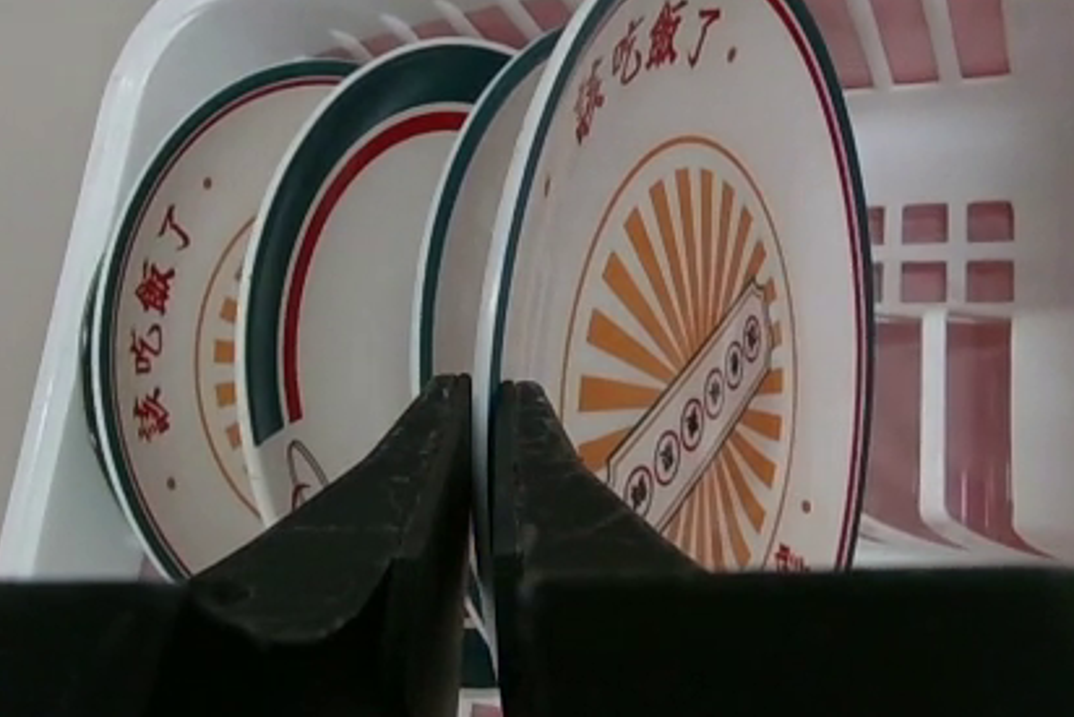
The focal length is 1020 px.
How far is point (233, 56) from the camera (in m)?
0.336
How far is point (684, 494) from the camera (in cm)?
21.5
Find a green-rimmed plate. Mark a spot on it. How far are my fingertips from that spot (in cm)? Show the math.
Where the fingertips would meet: pixel (481, 400), depth ≈ 14.9 cm
Green-rimmed plate: pixel (162, 298), depth ≈ 26.4 cm
Forward = object depth - fingertip depth = 26.4 - 14.9 = 11.5 cm
Right of the fingertips ≈ -8.7 cm
Down from the fingertips ≈ -1.4 cm
Distance = √(forward² + right² + down²) = √(11.5² + (-8.7)² + (-1.4)²) = 14.5 cm
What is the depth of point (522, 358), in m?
0.161
